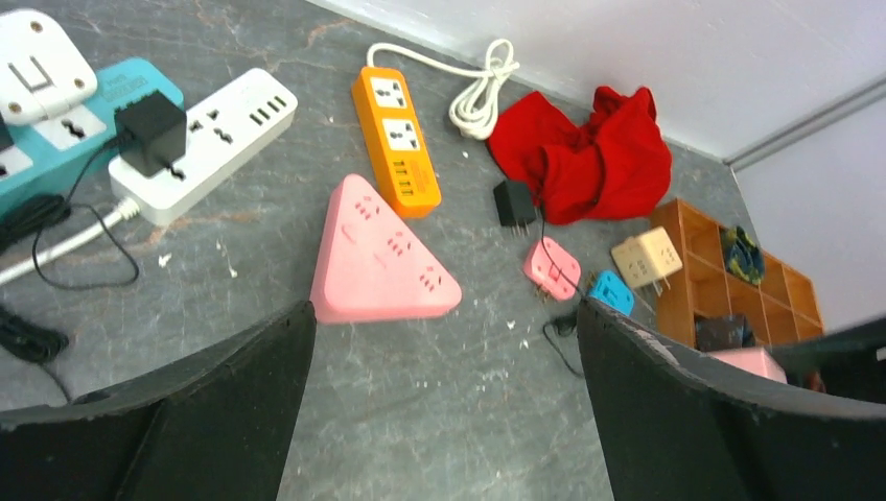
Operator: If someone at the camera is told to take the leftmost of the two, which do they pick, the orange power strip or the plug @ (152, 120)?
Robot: The plug
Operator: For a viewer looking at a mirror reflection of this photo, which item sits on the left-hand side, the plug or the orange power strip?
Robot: The orange power strip
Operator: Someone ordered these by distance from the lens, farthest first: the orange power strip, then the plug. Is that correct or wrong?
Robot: Correct
